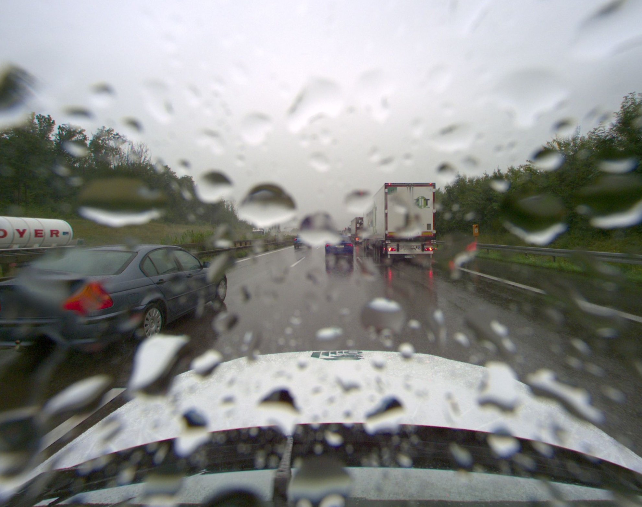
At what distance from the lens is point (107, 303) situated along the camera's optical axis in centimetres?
374

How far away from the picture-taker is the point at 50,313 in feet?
11.5

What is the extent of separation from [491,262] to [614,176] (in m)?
6.79

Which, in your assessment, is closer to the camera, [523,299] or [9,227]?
[523,299]

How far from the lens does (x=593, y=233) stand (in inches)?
616

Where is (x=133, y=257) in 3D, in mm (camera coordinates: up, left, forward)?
(-36, 2559, 4440)

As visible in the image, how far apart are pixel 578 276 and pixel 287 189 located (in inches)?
1363

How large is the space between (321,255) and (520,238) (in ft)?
48.7

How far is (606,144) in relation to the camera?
1425 cm

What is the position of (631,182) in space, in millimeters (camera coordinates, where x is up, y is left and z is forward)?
(3053, -13560, 13041)

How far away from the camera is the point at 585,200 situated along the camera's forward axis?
15915 millimetres

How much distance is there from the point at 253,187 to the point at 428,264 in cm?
2441

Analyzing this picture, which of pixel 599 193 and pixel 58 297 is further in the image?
pixel 599 193

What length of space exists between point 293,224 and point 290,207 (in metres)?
2.30

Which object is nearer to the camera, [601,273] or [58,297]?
[58,297]

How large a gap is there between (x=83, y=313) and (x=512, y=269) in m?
18.0

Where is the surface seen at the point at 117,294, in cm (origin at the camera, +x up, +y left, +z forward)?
(-45, 232, 374)

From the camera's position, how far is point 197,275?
5.99m

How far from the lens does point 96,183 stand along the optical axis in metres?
77.1

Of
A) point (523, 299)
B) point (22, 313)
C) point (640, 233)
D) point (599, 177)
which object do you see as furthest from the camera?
point (599, 177)

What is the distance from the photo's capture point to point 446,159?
14985mm

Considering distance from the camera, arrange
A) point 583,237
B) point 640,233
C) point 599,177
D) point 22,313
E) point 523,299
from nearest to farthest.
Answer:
point 22,313, point 523,299, point 640,233, point 599,177, point 583,237

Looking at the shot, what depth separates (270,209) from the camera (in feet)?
137
